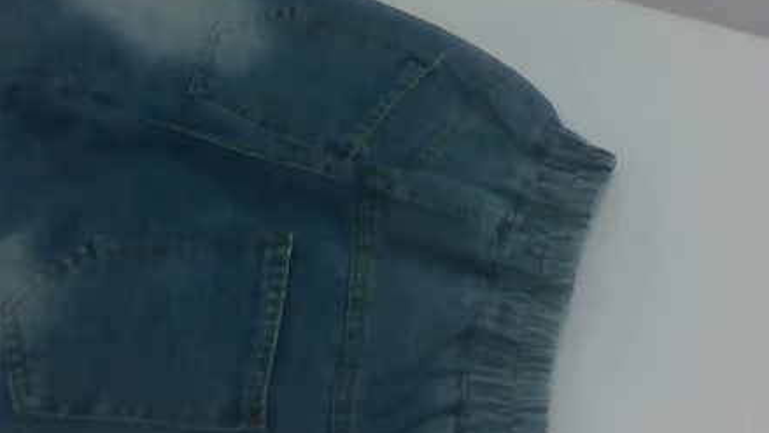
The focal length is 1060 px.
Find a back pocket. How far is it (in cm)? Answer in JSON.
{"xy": [134, 330], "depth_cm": 49.6}
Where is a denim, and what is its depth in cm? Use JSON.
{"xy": [235, 232], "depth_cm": 52.8}
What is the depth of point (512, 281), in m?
0.519
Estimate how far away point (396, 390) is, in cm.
47.8
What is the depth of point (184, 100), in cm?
58.7
